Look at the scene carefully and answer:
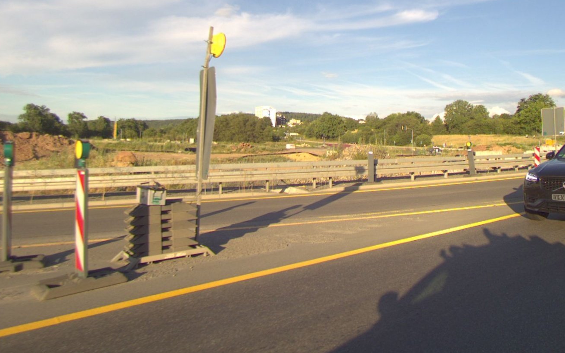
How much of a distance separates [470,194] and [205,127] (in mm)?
9109

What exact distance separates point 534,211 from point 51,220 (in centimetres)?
985

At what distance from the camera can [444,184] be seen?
49.3ft

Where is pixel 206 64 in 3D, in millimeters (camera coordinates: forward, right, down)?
(5892, -1038, -1487)

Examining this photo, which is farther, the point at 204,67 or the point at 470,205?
the point at 470,205

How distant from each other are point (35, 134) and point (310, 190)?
217 ft

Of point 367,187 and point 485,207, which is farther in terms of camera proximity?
point 367,187

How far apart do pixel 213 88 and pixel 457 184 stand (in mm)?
11800

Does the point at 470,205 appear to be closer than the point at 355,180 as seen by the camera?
Yes

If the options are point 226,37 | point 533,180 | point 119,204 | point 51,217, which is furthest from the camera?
point 119,204

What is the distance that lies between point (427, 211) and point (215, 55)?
580 cm

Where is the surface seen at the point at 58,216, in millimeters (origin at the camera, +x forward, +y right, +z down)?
(9782, -4847, 820)

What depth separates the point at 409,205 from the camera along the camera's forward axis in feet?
33.4

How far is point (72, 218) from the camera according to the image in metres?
9.44

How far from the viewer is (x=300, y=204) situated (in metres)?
10.9

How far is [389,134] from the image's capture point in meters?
23.6

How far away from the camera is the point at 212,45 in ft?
19.2

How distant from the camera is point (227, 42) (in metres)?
5.89

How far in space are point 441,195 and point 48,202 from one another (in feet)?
35.3

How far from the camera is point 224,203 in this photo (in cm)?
1125

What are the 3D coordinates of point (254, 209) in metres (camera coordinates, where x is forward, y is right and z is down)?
(10.22, -0.65, 0.73)

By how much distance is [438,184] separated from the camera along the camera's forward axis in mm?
15480

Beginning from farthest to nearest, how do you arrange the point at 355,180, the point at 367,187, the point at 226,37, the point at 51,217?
the point at 355,180 > the point at 367,187 > the point at 51,217 > the point at 226,37
